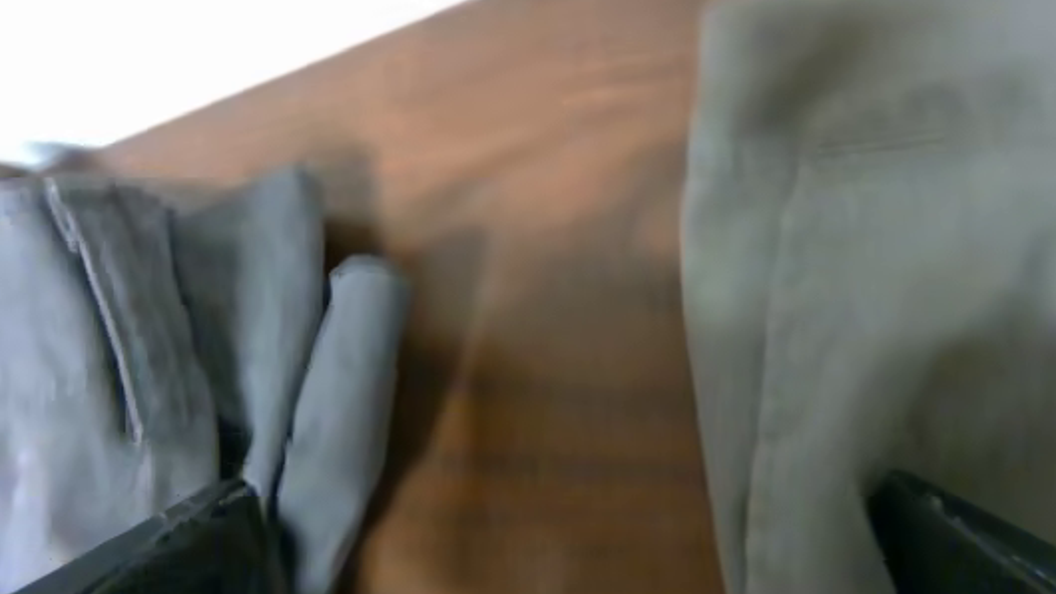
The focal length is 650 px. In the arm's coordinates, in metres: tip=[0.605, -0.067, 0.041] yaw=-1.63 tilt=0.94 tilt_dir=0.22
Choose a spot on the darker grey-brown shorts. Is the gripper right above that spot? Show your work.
Darker grey-brown shorts: pixel (104, 361)
Going straight down, the gripper lands at: (635, 529)
Offset right in the image ≈ -0.079 m
Offset up in the image ≈ 0.024 m
Image right, in the arm's axes = (cos(yaw), sin(yaw)) = (cos(-1.63), sin(-1.63)) = (-0.059, -0.998)
Image up, in the arm's axes = (-sin(yaw), cos(yaw)) = (0.998, -0.059)
Move = offset right · image right + offset up · image up = -0.079 · (-0.059, -0.998) + 0.024 · (0.998, -0.059) = (0.029, 0.077) m
New position = tip + move = (0.605, -0.067) + (0.029, 0.077) = (0.634, 0.010) m
Length of the move = √(0.029² + 0.077²) = 0.082 m
Lined up (within 0.02 m)? 0.082 ≥ 0.02, so no
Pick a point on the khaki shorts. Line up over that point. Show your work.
Khaki shorts: pixel (921, 262)
Going straight down, the gripper lands at: (635, 529)
Offset right in the image ≈ 0.060 m
Offset up in the image ≈ 0.044 m
Image right, in the arm's axes = (cos(yaw), sin(yaw)) = (cos(-1.63), sin(-1.63)) = (-0.059, -0.998)
Image up, in the arm's axes = (-sin(yaw), cos(yaw)) = (0.998, -0.059)
Move = offset right · image right + offset up · image up = 0.060 · (-0.059, -0.998) + 0.044 · (0.998, -0.059) = (0.040, -0.062) m
New position = tip + move = (0.605, -0.067) + (0.040, -0.062) = (0.645, -0.129) m
Length of the move = √(0.040² + (-0.062)²) = 0.074 m
Already lined up (within 0.02 m)? 0.074 ≥ 0.02, so no
